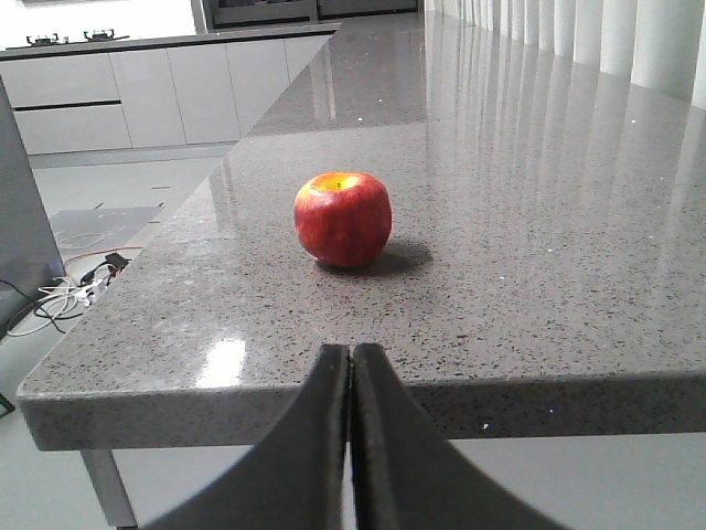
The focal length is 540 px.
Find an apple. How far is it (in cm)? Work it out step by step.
Pixel: (342, 209)
Opposite edges: (295, 219), (391, 219)
Size in the image = 391 − 295 = 96 px
Actual size ≈ 6.9 cm
Distance from the camera = focal length × actual size ÷ size in the image = 540 × 6.9 ÷ 96 = 38.8 cm
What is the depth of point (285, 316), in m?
0.352
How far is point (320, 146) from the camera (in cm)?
76.0
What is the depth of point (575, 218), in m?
0.462
